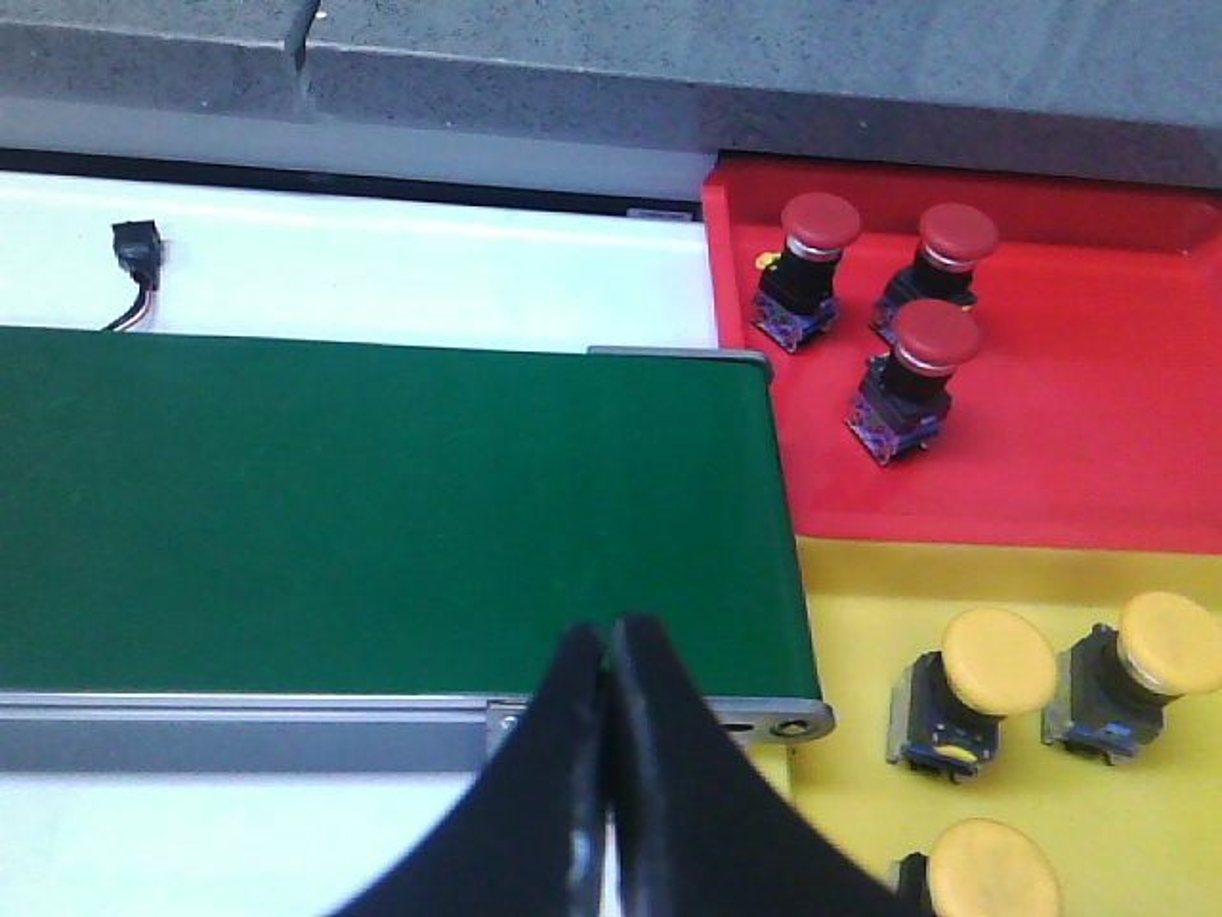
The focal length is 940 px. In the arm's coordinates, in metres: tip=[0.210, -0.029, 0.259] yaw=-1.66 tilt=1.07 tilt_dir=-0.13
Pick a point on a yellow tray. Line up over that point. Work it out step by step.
Yellow tray: pixel (1131, 831)
Going straight down, the gripper lands: below the image
Offset right in the image ≈ 0.206 m
Offset up in the image ≈ 0.065 m
Image right, in the arm's axes = (cos(yaw), sin(yaw)) = (cos(-1.66), sin(-1.66)) = (-0.089, -0.996)
Image up, in the arm's axes = (-sin(yaw), cos(yaw)) = (0.996, -0.089)
Move = offset right × image right + offset up × image up = 0.206 × (-0.089, -0.996) + 0.065 × (0.996, -0.089) = (0.046, -0.211) m
Target = tip + move = (0.210, -0.029) + (0.046, -0.211) = (0.256, -0.240) m
Distance to move = √(0.046² + (-0.211)²) = 0.216 m
Already lined up (within 0.02 m)? 0.216 ≥ 0.02, so no
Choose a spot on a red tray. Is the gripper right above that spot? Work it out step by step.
Red tray: pixel (1079, 440)
Going straight down, the gripper lands: below the image
Offset right in the image ≈ 0.248 m
Offset up in the image ≈ 0.251 m
Image right, in the arm's axes = (cos(yaw), sin(yaw)) = (cos(-1.66), sin(-1.66)) = (-0.089, -0.996)
Image up, in the arm's axes = (-sin(yaw), cos(yaw)) = (0.996, -0.089)
Move = offset right × image right + offset up × image up = 0.248 × (-0.089, -0.996) + 0.251 × (0.996, -0.089) = (0.228, -0.269) m
Target = tip + move = (0.210, -0.029) + (0.228, -0.269) = (0.438, -0.298) m
Distance to move = √(0.228² + (-0.269)²) = 0.353 m
Lined up (within 0.02 m)? 0.353 ≥ 0.02, so no
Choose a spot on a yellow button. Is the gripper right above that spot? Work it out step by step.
Yellow button: pixel (999, 660)
Going straight down, the gripper lands: below the image
Offset right in the image ≈ 0.135 m
Offset up in the image ≈ 0.093 m
Image right, in the arm's axes = (cos(yaw), sin(yaw)) = (cos(-1.66), sin(-1.66)) = (-0.089, -0.996)
Image up, in the arm's axes = (-sin(yaw), cos(yaw)) = (0.996, -0.089)
Move = offset right × image right + offset up × image up = 0.135 × (-0.089, -0.996) + 0.093 × (0.996, -0.089) = (0.081, -0.143) m
Target = tip + move = (0.210, -0.029) + (0.081, -0.143) = (0.291, -0.172) m
Distance to move = √(0.081² + (-0.143)²) = 0.164 m
Lined up (within 0.02 m)? 0.164 ≥ 0.02, so no
